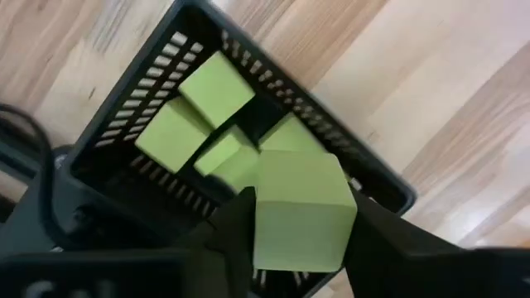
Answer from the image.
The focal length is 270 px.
Given that the green block at <306, 206> won't move, must the black bin at <166, 201> go left or right to reach it?
Answer: right
Is the green block at <306, 206> closer to the camera than the black bin at <166, 201>? Answer closer if so, farther if not.
Answer: closer
Does the green block at <306, 206> have a width above 2.3 in? (yes/no)
Answer: no
